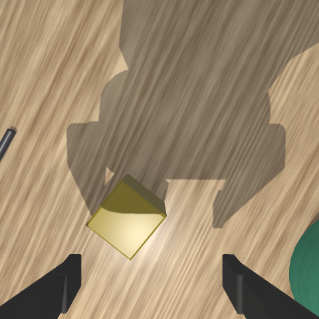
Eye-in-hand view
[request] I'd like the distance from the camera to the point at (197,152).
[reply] 14.2 cm
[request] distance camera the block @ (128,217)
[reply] 11.1 cm
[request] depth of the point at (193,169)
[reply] 14.3 cm
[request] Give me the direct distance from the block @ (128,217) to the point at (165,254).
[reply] 5.3 cm
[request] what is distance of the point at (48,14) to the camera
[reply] 13.6 cm
